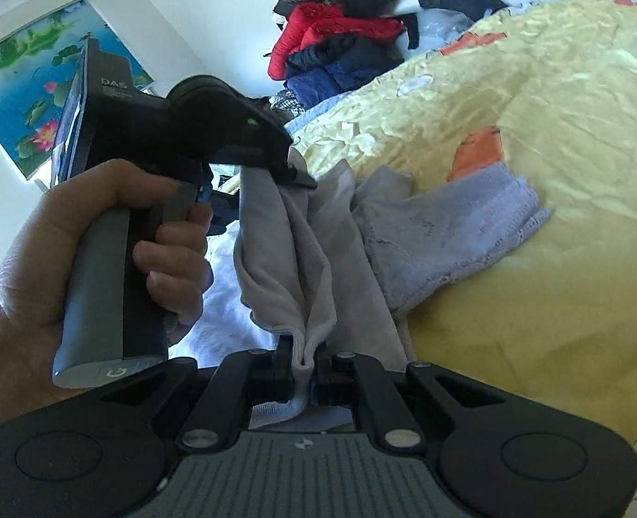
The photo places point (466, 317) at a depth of 138 millimetres.
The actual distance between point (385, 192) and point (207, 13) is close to 2735 millimetres.
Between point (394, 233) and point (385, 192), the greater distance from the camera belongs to point (385, 192).
